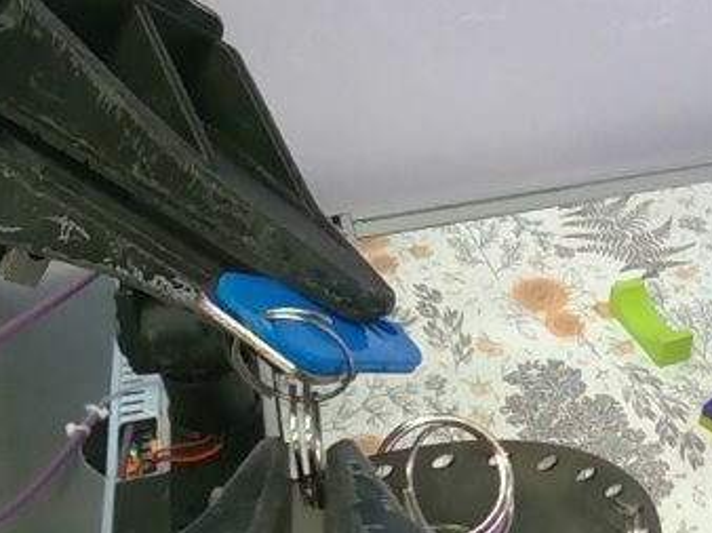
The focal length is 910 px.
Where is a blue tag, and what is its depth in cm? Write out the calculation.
Pixel: (386, 354)
Edges: (214, 300), (413, 368)
Span in pixels = sqrt((413 - 214)**2 + (368 - 300)**2) = 210 px
Actual span ~ 3.5 cm
Depth = focal length * actual span / span in pixels = 910 * 3.5 / 210 = 15.2 cm
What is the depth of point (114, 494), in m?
0.648
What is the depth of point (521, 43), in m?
0.850
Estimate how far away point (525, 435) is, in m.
0.647
